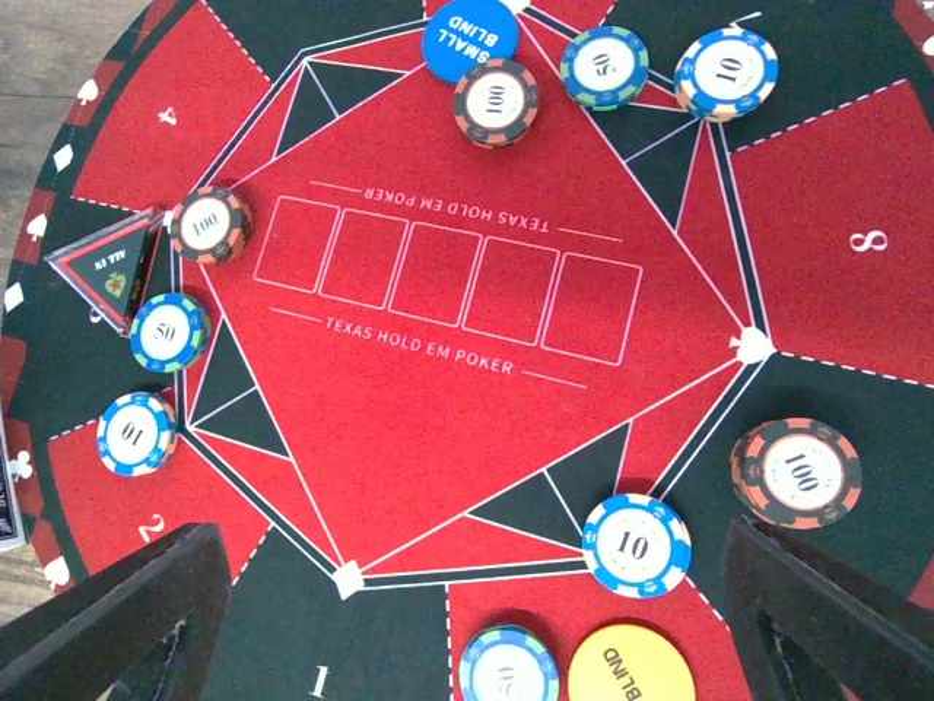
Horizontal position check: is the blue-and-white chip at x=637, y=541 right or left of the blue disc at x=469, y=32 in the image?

Right.

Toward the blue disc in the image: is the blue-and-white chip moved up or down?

Up.

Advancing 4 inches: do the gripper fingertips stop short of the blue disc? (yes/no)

Yes.

